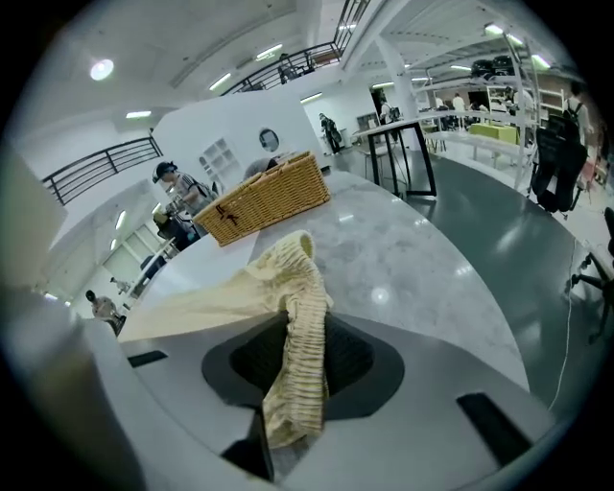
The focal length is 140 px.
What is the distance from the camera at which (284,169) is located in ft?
0.78

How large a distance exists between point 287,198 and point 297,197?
2.1 cm

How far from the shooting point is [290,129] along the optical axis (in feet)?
9.37

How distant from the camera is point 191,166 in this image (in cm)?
300.4

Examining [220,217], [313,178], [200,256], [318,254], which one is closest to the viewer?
[318,254]

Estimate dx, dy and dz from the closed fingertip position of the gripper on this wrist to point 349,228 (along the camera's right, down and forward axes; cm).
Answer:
(6.5, -7.1, 8.8)

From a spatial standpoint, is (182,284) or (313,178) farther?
(182,284)

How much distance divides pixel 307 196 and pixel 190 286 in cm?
34.0

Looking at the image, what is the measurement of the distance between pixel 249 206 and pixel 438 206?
1.59 meters

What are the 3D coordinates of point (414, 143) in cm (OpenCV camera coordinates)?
(223.1, -205.4, 225.1)

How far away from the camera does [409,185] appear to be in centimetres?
148.2

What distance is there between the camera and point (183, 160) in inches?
113.82

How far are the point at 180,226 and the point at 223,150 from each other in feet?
6.78

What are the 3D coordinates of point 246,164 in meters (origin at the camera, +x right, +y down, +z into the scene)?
(-1.523, -1.926, 3.190)

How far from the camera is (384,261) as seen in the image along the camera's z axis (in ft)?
0.45

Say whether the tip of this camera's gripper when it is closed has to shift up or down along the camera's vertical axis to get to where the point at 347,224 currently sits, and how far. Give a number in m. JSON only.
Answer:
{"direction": "up", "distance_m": 0.078}

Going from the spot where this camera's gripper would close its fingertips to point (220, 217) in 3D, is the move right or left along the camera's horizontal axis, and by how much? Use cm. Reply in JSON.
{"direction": "left", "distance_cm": 19.1}

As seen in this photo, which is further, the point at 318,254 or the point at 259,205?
the point at 259,205

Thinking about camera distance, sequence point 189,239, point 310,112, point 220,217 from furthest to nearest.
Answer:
point 310,112, point 189,239, point 220,217

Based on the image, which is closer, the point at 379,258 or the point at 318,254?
the point at 379,258

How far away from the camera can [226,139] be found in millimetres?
2778

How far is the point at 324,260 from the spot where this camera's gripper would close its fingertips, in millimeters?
77

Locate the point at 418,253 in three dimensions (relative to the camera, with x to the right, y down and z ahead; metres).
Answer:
(0.110, 0.012, 0.123)

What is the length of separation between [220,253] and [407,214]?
0.39 m

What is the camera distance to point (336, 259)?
0.17 m

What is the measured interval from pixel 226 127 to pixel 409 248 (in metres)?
4.19

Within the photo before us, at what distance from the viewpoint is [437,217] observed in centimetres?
99.2
